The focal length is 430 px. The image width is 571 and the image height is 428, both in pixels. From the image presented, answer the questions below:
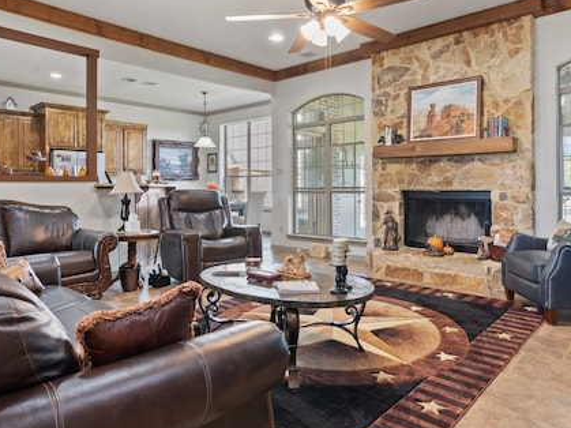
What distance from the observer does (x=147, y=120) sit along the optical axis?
9.01 metres

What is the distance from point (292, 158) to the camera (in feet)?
23.6

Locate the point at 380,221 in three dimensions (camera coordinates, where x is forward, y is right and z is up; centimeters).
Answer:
(585, 130, -10)

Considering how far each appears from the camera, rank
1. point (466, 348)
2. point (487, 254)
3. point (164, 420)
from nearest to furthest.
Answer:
1. point (164, 420)
2. point (466, 348)
3. point (487, 254)

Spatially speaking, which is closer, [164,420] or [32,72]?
[164,420]

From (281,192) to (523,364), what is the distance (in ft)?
16.9

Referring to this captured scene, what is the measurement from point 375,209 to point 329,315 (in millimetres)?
2759

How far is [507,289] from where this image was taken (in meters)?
3.91

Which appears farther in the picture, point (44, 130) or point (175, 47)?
point (44, 130)

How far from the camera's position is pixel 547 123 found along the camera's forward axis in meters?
4.56

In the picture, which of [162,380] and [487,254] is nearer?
[162,380]

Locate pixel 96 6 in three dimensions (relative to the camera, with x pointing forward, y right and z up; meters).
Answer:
(4.47, -1.96, 2.15)

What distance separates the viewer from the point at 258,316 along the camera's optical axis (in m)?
3.43

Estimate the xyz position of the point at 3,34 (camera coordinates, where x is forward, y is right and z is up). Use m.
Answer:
(4.22, -2.75, 1.75)

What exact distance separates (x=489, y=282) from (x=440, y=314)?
1.08m

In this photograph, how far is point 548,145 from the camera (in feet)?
15.0

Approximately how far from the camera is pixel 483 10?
187 inches

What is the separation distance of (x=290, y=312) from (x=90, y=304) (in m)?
1.11

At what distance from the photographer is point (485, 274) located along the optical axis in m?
4.30

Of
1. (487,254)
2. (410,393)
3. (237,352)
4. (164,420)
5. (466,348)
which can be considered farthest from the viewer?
(487,254)

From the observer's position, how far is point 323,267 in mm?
5397

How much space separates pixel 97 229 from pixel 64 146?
9.79 feet

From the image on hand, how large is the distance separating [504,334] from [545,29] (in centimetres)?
341
